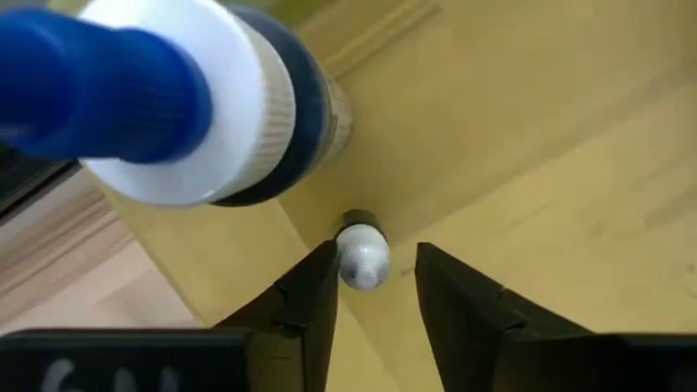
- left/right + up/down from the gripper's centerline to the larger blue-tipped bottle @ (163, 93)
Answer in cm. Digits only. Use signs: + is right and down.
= -2.8, -5.3
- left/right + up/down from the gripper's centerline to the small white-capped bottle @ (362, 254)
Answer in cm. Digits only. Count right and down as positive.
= -0.7, -0.5
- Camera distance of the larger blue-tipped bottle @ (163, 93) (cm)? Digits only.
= 3.4
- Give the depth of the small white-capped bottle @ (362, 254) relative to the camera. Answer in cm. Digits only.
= 10.4
